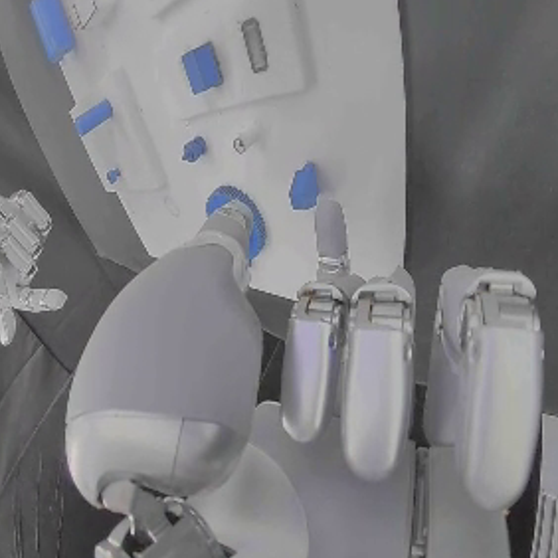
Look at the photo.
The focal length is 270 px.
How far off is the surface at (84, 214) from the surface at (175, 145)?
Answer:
44.0cm
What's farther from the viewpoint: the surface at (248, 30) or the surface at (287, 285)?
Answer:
the surface at (287, 285)
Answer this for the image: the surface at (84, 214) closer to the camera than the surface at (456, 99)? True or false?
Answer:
false
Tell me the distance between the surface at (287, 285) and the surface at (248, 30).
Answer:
18.4cm
